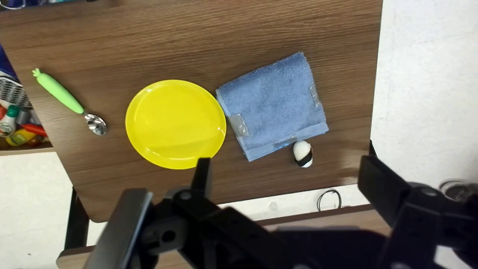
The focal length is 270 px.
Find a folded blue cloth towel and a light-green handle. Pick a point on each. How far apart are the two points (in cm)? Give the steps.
Folded blue cloth towel: pixel (274, 101), depth ≈ 49.9 cm
Light-green handle: pixel (68, 101), depth ≈ 47.1 cm
Gap in the image plane ≈ 35.7 cm
Depth gap = 49.9 - 47.1 = 2.8 cm
Distance = √(gap in the image plane² + depth gap²) = √(35.7² + 2.8²) = 35.8 cm
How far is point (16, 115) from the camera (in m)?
1.081
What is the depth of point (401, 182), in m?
0.130
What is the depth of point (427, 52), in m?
1.226
